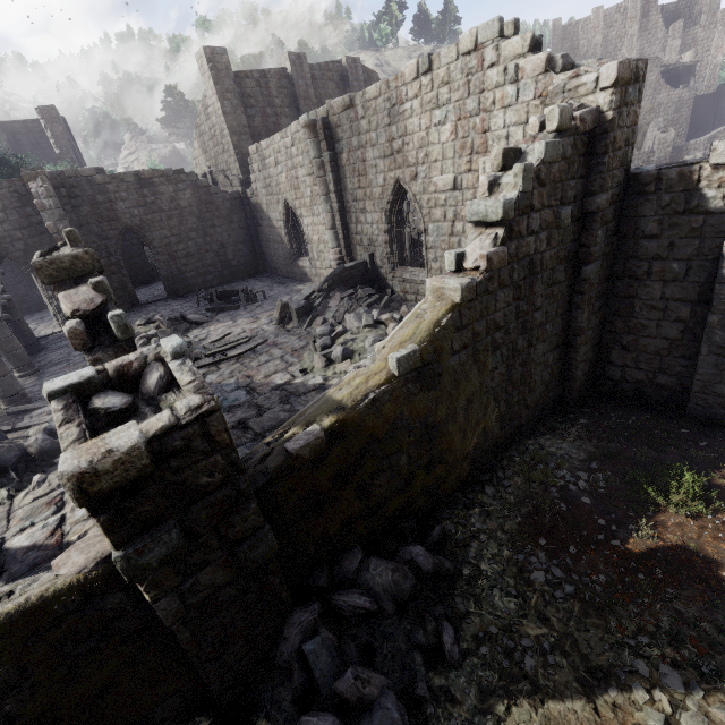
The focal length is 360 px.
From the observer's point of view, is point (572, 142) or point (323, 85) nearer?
point (572, 142)

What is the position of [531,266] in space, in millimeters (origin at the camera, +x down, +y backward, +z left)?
(-1932, -7316, -3418)

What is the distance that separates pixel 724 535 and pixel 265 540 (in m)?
7.57

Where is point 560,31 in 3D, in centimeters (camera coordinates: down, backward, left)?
(-4770, -5219, -2846)

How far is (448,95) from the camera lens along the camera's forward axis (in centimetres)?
947

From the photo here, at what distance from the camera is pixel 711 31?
156 feet

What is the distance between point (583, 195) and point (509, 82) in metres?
3.18

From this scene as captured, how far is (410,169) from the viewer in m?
11.3

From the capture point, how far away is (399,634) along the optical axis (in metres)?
5.28

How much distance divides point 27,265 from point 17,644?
65.4 feet

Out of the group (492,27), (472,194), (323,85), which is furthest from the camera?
(323,85)

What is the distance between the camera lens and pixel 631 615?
209 inches

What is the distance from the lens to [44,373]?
13.1m

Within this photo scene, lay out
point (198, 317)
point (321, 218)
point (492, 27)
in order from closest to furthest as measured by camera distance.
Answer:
point (492, 27) < point (198, 317) < point (321, 218)

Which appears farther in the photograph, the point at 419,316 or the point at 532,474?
the point at 532,474

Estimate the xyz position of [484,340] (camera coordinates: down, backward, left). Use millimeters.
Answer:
(-428, -7020, -2358)

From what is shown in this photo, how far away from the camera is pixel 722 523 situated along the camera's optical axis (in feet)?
20.9

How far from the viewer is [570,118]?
655 cm

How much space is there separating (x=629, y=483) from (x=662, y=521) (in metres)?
0.95

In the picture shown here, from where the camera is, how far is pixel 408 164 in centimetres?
1135

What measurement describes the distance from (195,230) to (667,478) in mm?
23115

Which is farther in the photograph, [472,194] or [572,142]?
[472,194]

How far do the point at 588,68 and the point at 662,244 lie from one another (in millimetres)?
3989
